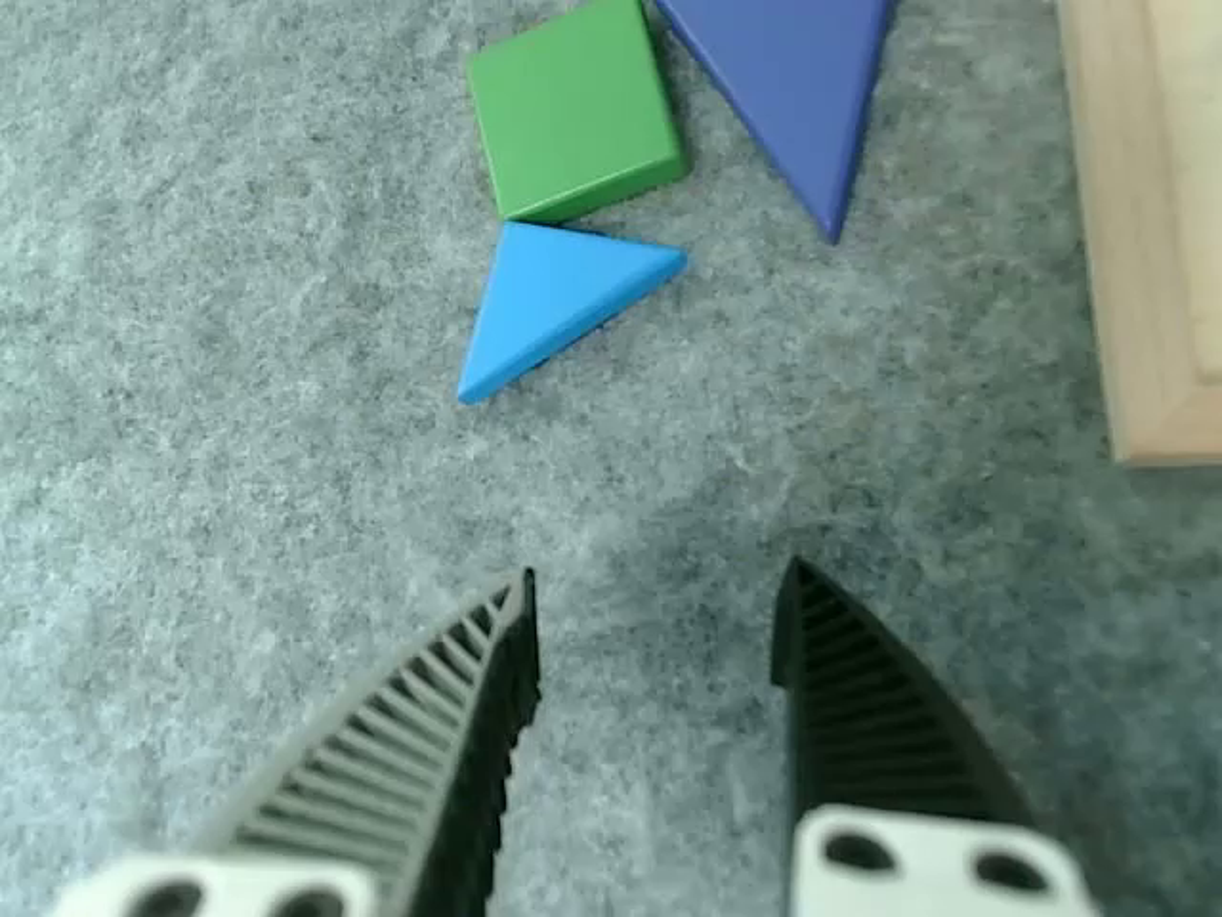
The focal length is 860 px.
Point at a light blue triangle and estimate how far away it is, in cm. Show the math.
Location: (550, 298)
Edge pixels: (504, 223), (579, 339)
Apparent span = sqrt((579 - 504)^2 + (339 - 223)^2) = 138 px
Real span: about 2.4 cm
Depth = focal length * real span / apparent span = 860 * 2.4 / 138 = 15.0 cm
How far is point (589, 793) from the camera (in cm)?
14.1
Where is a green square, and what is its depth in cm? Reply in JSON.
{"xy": [577, 107], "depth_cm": 15.1}
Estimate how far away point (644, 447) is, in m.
0.148
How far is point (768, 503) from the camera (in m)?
0.142
